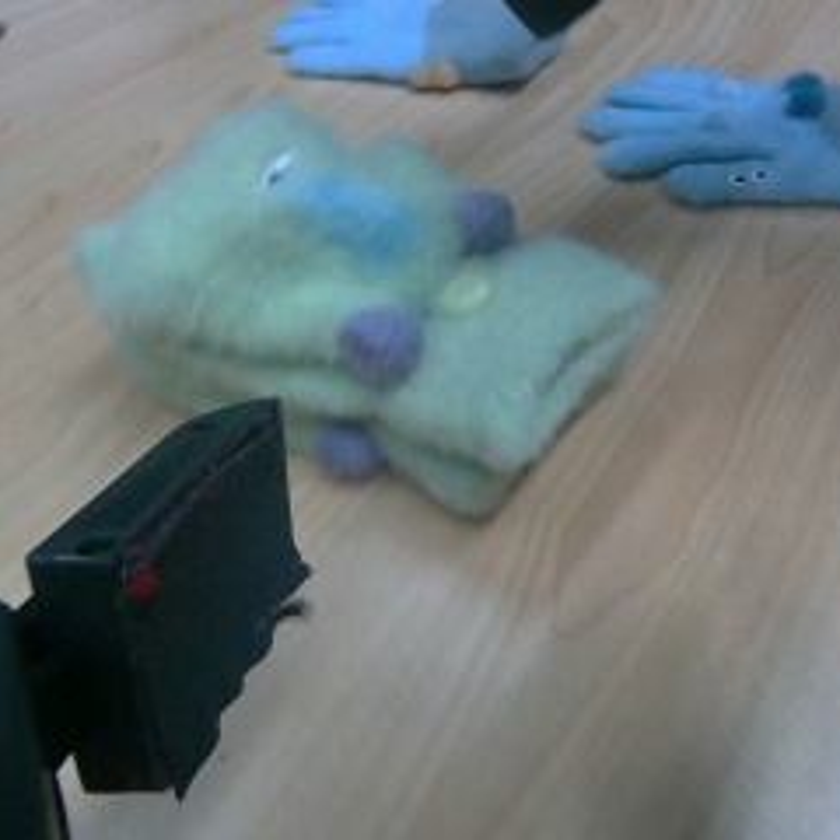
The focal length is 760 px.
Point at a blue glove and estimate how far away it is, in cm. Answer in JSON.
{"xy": [435, 43], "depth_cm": 30.5}
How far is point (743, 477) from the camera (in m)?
0.17
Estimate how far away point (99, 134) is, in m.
0.29
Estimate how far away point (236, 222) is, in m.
0.15
